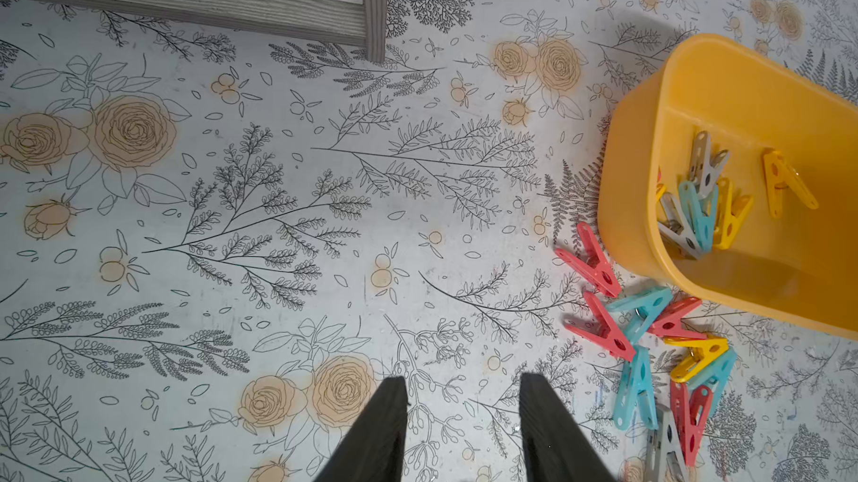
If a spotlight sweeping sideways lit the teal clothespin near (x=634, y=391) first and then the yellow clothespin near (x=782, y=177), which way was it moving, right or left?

Right.

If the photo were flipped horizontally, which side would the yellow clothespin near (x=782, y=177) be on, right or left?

Left.

